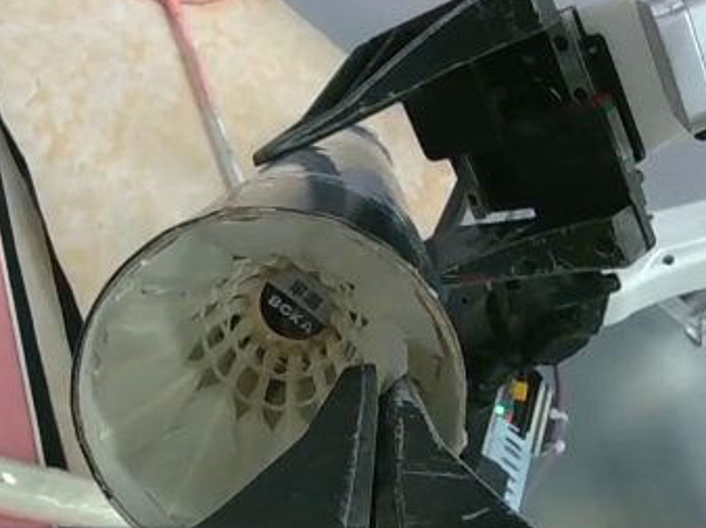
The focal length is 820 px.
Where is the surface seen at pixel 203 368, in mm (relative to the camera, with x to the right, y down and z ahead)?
(-34, 24, 186)

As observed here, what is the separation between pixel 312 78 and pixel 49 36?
23.7 cm

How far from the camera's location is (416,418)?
4.62 inches

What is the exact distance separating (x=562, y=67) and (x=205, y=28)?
1.537 ft

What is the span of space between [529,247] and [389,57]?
0.308 feet

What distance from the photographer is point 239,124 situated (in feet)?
2.17

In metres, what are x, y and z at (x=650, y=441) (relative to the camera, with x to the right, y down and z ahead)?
(0.273, 0.163, 0.736)

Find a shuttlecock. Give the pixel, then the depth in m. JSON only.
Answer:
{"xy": [266, 360], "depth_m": 0.191}

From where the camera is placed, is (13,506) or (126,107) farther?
(126,107)

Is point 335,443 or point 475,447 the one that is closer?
point 335,443

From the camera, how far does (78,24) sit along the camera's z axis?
0.62 metres

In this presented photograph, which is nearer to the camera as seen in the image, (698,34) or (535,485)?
(698,34)

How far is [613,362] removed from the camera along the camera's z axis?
2.526ft

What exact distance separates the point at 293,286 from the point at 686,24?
152 millimetres

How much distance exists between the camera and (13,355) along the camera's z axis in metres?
0.44

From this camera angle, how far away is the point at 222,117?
0.65 metres

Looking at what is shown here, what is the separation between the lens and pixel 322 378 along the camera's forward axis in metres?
0.19

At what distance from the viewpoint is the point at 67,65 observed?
0.59 meters
